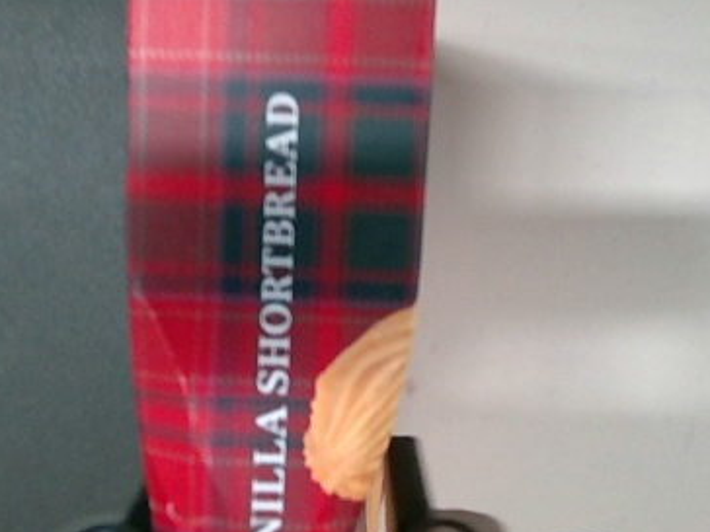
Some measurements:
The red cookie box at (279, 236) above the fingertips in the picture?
yes
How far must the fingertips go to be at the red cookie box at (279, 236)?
7.9 centimeters
